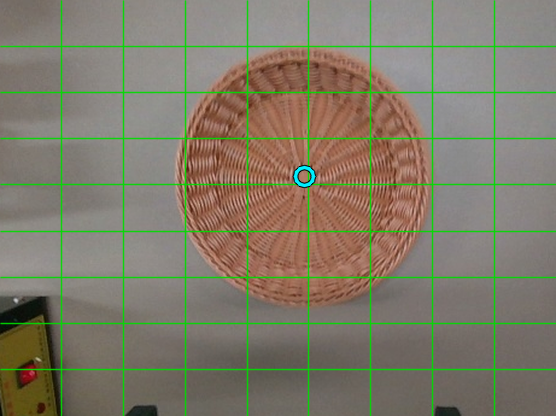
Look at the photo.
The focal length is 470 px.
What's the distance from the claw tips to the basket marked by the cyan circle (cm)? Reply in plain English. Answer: Approximately 44 centimetres.
